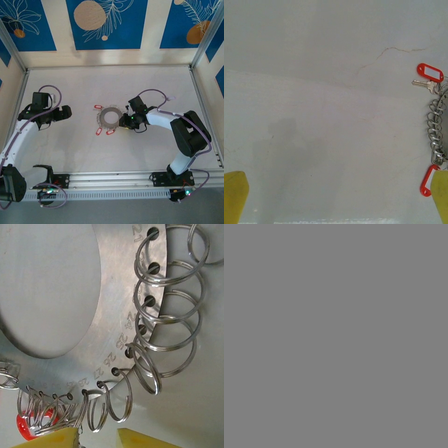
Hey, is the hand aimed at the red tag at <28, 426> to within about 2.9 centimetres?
no
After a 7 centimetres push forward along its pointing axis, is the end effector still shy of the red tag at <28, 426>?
no
